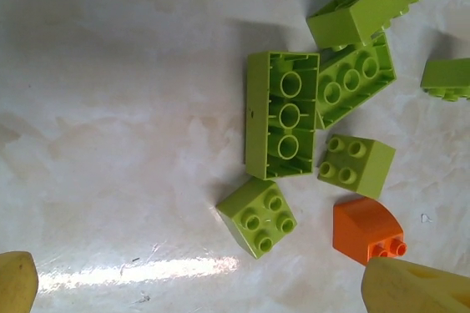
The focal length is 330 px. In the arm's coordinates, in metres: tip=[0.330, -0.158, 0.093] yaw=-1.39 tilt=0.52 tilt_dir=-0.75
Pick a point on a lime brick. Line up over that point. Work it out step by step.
Lime brick: at (447, 79)
Going straight down, the gripper lands at: (133, 197)
Offset right in the image: about 0.208 m
Offset up in the image: about 0.064 m
Image right, in the arm's axes = (cos(yaw), sin(yaw)) = (cos(-1.39), sin(-1.39)) = (0.180, -0.984)
Image up, in the arm's axes = (-sin(yaw), cos(yaw)) = (0.984, 0.180)
Move = offset right * image right + offset up * image up = 0.208 * (0.180, -0.984) + 0.064 * (0.984, 0.180) = (0.100, -0.193) m
New position = tip + move = (0.330, -0.158) + (0.100, -0.193) = (0.430, -0.351) m
Distance to move = sqrt(0.100^2 + (-0.193)^2) = 0.217 m
Lined up before moving (within 0.02 m)? 0.217 >= 0.02, so no
